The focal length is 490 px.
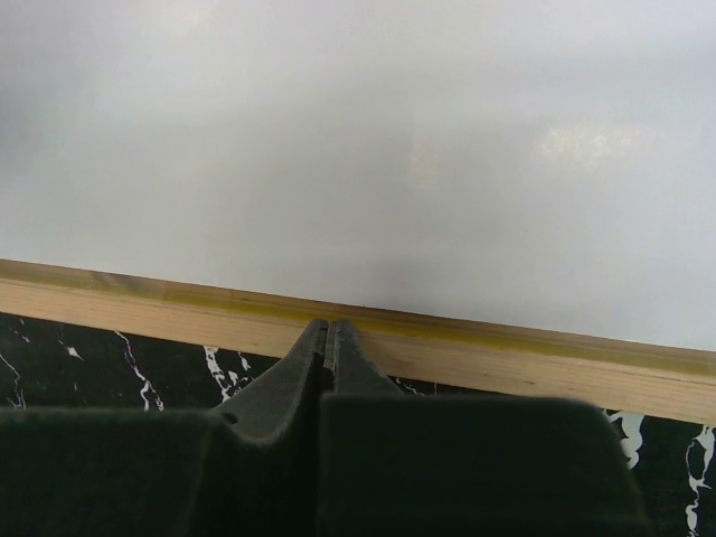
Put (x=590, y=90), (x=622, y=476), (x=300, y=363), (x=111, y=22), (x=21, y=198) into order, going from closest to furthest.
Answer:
(x=622, y=476) < (x=300, y=363) < (x=590, y=90) < (x=111, y=22) < (x=21, y=198)

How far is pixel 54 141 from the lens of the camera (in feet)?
0.549

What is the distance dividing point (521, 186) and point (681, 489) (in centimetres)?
11.6

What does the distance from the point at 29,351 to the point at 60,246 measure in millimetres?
73

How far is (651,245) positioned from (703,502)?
0.306ft

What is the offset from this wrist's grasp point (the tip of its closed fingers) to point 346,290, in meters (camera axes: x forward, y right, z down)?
(0.008, 0.005, -0.012)

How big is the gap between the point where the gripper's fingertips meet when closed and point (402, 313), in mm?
25

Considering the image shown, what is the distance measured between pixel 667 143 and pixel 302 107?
10.0 cm

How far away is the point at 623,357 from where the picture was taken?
5.62 inches

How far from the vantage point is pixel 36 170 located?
0.171 m

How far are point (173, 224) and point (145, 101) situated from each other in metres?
0.040

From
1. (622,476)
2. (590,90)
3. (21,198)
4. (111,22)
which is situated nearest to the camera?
(622,476)

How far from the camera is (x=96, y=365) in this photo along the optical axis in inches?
8.23

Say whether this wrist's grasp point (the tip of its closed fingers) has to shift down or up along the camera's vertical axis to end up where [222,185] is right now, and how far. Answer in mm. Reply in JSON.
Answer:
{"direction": "up", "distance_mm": 46}

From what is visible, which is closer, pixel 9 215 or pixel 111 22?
pixel 111 22

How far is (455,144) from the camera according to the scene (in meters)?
0.138

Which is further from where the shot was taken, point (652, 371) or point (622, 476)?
point (652, 371)

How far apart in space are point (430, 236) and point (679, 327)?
76 mm

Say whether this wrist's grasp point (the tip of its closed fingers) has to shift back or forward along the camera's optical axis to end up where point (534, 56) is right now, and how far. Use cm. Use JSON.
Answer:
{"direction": "back", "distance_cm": 2.0}

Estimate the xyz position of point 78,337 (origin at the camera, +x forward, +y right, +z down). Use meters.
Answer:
(0.207, -0.121, 0.030)

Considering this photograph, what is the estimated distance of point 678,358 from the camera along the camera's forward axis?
141 millimetres

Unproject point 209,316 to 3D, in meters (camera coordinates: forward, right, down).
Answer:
(0.166, -0.051, 0.016)

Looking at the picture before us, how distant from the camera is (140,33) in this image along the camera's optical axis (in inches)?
5.96

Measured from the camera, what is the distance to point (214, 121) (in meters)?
0.152

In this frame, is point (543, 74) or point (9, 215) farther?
point (9, 215)

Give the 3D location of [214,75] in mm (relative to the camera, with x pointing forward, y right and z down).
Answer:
(149, -44, -59)

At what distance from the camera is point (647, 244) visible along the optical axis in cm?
13.5
